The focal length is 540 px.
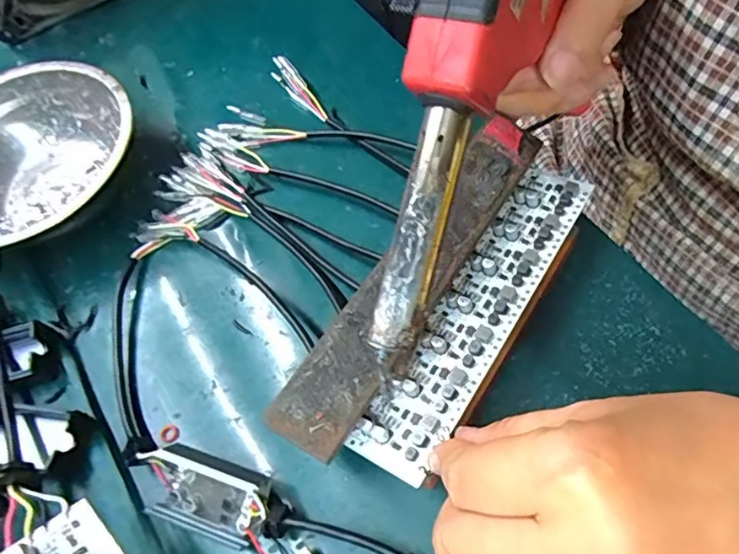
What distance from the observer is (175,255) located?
33.4 cm

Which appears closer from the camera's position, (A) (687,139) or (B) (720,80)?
(B) (720,80)

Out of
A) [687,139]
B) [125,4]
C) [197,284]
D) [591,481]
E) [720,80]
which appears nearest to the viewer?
[591,481]

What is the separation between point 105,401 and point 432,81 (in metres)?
0.239

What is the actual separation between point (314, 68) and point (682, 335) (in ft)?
0.949

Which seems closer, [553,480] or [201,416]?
[553,480]

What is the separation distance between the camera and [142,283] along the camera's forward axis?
1.070 feet

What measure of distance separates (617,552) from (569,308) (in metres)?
0.162

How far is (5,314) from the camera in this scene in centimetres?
33.8

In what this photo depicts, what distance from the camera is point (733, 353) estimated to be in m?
0.234

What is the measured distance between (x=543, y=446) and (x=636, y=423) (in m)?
0.029

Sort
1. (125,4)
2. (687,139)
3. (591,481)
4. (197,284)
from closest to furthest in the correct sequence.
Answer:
(591,481), (687,139), (197,284), (125,4)

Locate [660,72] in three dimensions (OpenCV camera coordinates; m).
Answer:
(0.146, -0.103, 0.253)

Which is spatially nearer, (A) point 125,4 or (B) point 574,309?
(B) point 574,309

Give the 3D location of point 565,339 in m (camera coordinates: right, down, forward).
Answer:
(0.099, 0.031, 0.257)

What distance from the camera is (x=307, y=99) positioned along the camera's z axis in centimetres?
37.1

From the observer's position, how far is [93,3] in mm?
470

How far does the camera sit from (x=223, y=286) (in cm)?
31.6

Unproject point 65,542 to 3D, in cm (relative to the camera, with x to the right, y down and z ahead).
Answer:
(-10.7, 9.6, 21.4)

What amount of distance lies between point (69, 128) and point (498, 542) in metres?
0.377

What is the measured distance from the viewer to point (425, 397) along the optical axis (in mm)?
235

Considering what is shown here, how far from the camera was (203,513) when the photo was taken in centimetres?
24.6

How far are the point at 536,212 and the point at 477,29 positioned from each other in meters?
0.126
